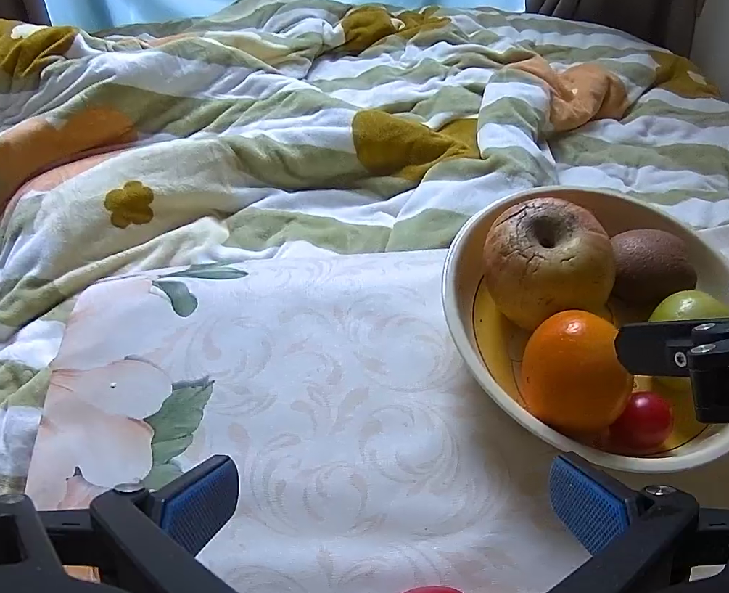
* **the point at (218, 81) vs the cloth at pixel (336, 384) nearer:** the cloth at pixel (336, 384)
